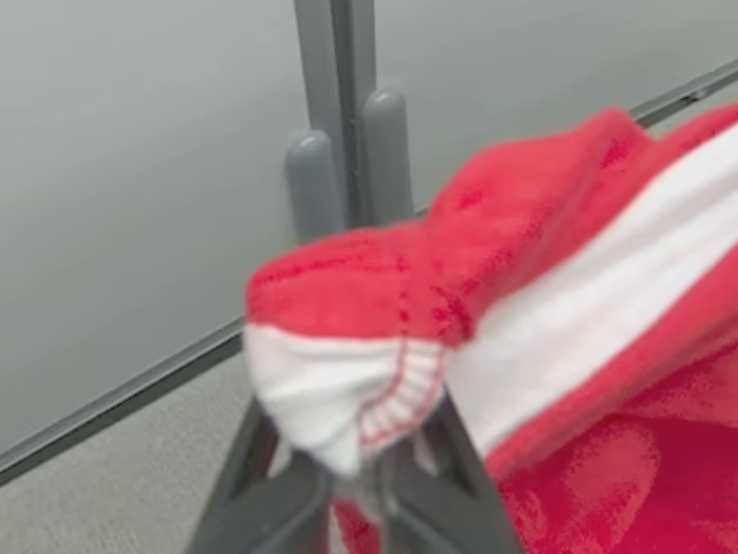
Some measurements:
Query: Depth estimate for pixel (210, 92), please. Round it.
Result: 53cm.
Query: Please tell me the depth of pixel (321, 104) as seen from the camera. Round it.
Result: 60cm.
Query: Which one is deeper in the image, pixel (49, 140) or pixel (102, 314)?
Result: Pixel (102, 314).
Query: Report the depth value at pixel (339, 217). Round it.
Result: 67cm.
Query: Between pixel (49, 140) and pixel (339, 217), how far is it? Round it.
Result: 24cm.
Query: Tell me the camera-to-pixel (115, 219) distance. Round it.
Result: 56cm.
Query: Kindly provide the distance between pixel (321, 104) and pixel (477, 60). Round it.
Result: 14cm.
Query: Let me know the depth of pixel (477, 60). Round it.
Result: 66cm.
